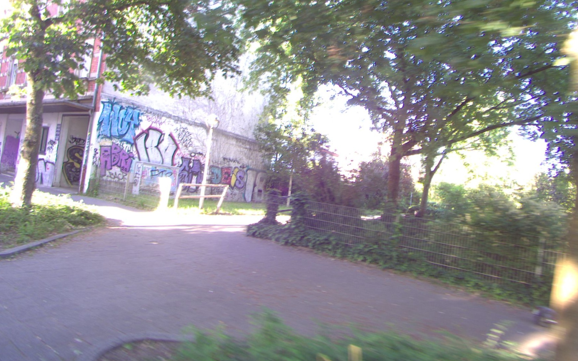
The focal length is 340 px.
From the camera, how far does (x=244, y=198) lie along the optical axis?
22284mm

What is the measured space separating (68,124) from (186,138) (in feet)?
17.5

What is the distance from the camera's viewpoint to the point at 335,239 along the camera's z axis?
7950 millimetres

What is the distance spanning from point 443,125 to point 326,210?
167 inches

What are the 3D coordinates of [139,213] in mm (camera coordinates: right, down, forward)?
(-4918, 1045, 11459)

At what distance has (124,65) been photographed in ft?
24.8

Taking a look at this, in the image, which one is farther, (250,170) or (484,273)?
(250,170)

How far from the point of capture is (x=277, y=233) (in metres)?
8.83

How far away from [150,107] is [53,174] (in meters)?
5.43

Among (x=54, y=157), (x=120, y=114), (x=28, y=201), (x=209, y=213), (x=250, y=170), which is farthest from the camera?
(x=250, y=170)

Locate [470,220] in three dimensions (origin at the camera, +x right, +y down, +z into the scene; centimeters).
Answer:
(348, 73, 648)

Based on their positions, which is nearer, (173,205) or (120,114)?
(173,205)

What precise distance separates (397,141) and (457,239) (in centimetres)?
586

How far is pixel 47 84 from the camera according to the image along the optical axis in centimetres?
673

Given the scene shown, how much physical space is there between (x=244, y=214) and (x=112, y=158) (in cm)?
625

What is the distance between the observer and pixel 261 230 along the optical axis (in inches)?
361

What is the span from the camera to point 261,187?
23.5 meters

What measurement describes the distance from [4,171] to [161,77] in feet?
59.2

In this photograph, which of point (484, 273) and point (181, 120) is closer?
point (484, 273)

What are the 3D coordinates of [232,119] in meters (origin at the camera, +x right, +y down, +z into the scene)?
(-3.40, -3.54, 20.81)

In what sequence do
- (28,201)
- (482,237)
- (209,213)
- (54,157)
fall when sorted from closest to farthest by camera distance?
(482,237), (28,201), (209,213), (54,157)

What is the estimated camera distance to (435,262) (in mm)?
7239

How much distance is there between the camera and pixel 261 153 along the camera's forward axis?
76.1ft
